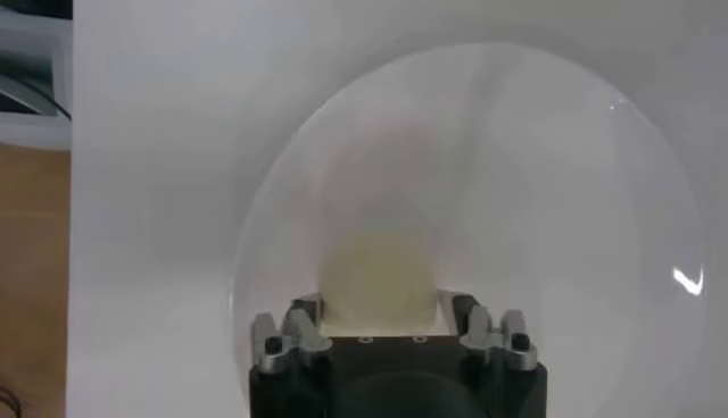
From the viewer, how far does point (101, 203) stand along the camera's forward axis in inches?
8.63

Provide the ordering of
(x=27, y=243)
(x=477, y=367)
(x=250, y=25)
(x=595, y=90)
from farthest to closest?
(x=27, y=243) → (x=595, y=90) → (x=250, y=25) → (x=477, y=367)

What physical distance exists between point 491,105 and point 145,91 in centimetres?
21.2

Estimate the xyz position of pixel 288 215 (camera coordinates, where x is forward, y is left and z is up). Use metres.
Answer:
(0.229, 0.048, -0.001)

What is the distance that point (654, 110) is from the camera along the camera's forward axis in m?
0.270

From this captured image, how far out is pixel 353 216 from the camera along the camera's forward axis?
237mm

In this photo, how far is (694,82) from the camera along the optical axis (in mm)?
273

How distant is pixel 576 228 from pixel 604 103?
0.290 ft

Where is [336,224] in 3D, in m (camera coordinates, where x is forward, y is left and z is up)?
(0.235, 0.020, -0.007)

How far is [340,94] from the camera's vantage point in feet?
0.752

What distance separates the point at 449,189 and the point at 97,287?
22.3cm

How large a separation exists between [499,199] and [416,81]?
0.310 ft

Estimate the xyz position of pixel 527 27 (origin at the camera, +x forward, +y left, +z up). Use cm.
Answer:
(25.2, -10.7, 12.5)

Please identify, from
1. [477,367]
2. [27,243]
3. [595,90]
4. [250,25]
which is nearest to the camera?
[477,367]

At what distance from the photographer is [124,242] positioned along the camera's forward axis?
0.222 metres

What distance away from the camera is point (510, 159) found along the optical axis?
0.820ft

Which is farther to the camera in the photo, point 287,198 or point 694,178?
point 694,178

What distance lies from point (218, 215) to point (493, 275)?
0.598 feet

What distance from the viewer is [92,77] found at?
21.5 centimetres

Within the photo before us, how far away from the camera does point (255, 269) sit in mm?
229

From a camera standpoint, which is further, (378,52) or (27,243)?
(27,243)

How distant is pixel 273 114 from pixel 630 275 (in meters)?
0.273

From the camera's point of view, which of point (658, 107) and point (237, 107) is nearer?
point (237, 107)
